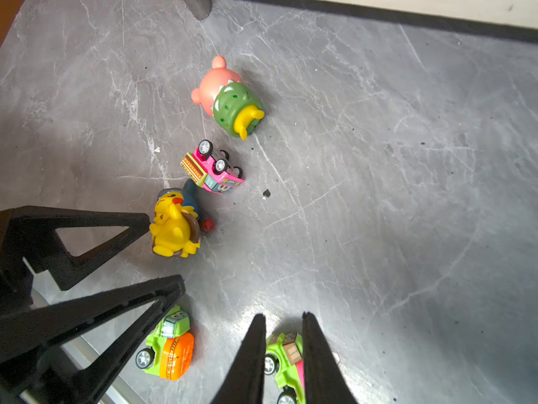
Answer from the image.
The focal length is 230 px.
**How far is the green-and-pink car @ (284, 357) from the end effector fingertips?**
The fingertips are 80 millimeters from the green-and-pink car @ (284, 357).

